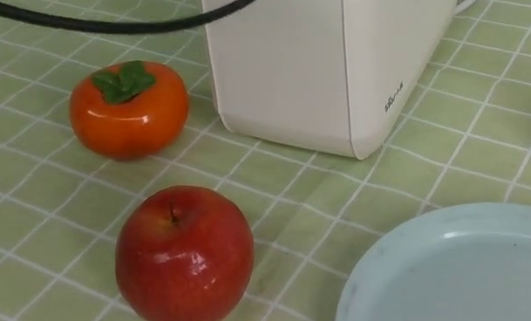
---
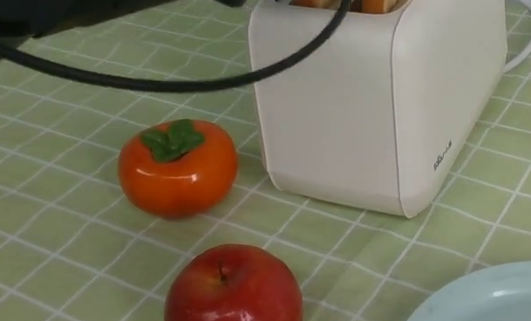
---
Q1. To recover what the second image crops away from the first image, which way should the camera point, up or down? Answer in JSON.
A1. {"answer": "down"}

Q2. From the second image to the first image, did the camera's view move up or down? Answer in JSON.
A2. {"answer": "down"}

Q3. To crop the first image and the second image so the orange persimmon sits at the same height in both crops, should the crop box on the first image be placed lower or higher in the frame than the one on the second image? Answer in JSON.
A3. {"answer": "higher"}

